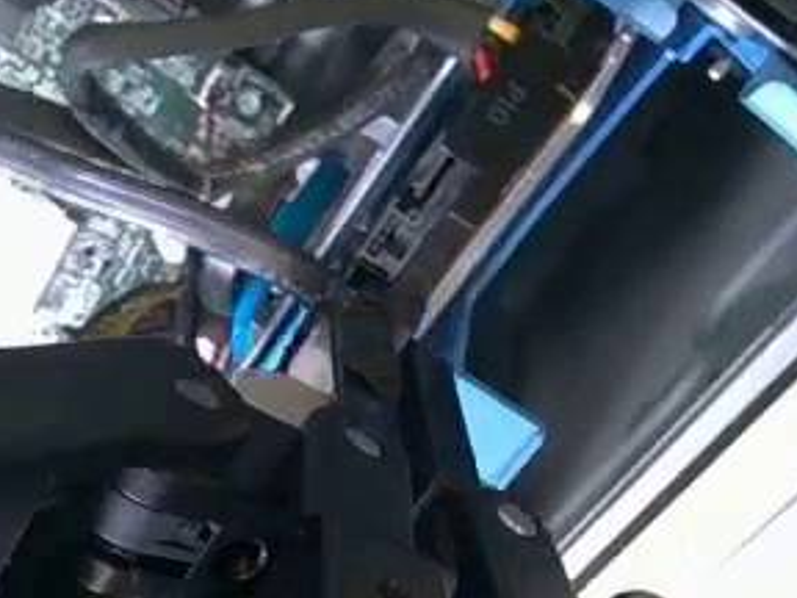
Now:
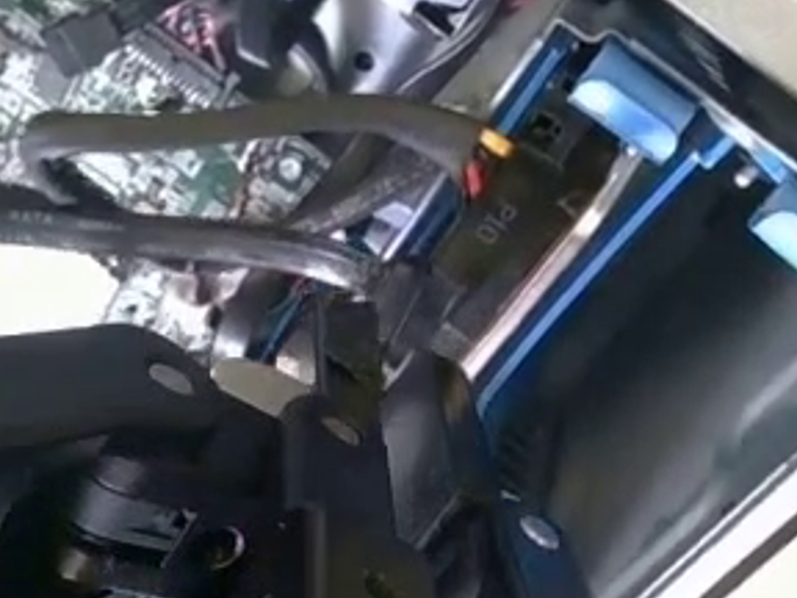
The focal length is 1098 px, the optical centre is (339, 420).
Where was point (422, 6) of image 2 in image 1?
out of view
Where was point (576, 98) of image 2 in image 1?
out of view
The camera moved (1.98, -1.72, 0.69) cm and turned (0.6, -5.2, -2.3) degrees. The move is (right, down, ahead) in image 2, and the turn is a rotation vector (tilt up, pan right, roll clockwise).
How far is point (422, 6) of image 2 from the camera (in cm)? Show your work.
Same point in image 1: out of view, so can't triangulate
Depth: about 20.8 cm
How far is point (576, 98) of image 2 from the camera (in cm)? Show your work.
Same point in image 1: out of view, so can't triangulate
Depth: about 15.1 cm
